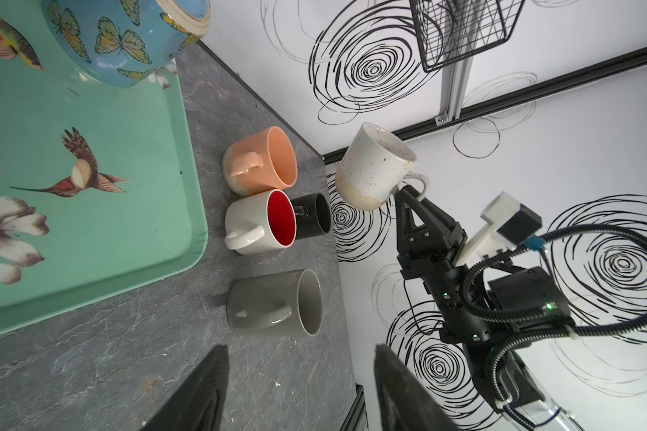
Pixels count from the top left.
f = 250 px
Would a small rightward shift of the gripper, as seen by the wrist camera, take it toward or away from the blue butterfly mug at (x=121, y=31)?
away from
In a coordinate system for this image where y increases upward, would the handle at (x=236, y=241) get a lower y value than the white speckled mug at (x=379, y=160)?
yes
In a mirror-image copy of this picture, where would the handle be relative to the blue butterfly mug at (x=121, y=31): left or right?
left
If a card slides sideways across the lens and the handle is still visible after the white speckled mug at (x=379, y=160) is hidden, which side did the card come from, right or left?
right
To tap the white speckled mug at (x=379, y=160) on the edge nearest to the gripper, which edge should the gripper aim for, right or left as seen by the camera?
left
Leaving out the nearer of the white speckled mug at (x=379, y=160) and the blue butterfly mug at (x=121, y=31) to the camera, is the white speckled mug at (x=379, y=160) the one left?
yes
